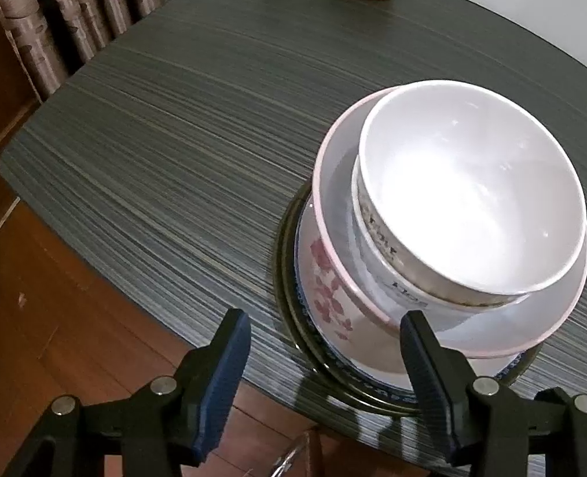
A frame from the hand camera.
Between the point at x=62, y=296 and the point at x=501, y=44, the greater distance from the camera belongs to the point at x=62, y=296.
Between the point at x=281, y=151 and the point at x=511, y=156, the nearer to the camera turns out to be the point at x=511, y=156.
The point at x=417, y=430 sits 182 mm from the camera.
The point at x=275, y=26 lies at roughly 354 mm from the camera.
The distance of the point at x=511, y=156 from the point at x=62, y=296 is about 984 mm.
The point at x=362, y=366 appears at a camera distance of 175 mm.
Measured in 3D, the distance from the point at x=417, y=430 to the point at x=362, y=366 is 61 mm.
